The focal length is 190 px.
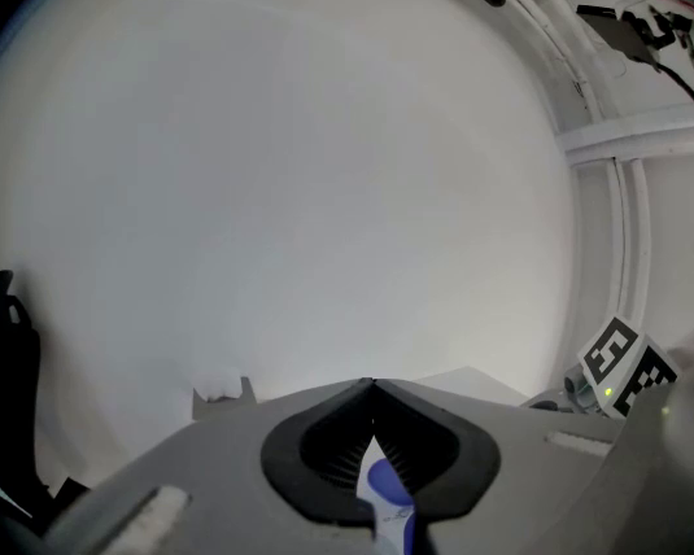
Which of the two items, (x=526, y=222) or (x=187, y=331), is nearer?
(x=187, y=331)

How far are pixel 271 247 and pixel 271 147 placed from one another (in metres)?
0.205

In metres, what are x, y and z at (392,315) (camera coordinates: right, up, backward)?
(0.107, -0.091, -0.447)

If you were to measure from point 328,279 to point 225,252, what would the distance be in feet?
0.684

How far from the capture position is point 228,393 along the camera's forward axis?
0.289 m

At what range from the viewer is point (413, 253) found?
0.450 m

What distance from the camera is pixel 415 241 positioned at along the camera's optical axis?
0.449m

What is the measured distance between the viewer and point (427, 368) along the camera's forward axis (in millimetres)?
491

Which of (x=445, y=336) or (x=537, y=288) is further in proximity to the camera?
(x=537, y=288)

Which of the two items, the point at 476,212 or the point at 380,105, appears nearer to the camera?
the point at 380,105

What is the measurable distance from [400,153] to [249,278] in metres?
0.438

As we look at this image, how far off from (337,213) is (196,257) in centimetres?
29.0

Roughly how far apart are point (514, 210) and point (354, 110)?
64.2 centimetres

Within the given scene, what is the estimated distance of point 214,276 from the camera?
1.121 ft

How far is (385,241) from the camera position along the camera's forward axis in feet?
1.407

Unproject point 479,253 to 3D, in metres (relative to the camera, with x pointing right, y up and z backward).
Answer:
(0.396, 0.077, -0.513)

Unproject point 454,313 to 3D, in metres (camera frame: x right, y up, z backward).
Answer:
(0.305, -0.101, -0.501)

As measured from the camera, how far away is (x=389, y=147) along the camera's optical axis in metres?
0.415

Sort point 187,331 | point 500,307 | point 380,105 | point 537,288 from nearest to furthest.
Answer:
point 187,331 < point 380,105 < point 500,307 < point 537,288

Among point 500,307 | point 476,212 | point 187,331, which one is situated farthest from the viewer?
point 500,307

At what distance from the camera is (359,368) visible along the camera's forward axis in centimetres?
43.6

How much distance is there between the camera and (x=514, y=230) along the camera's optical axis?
1.852 feet

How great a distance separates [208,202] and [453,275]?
0.595m
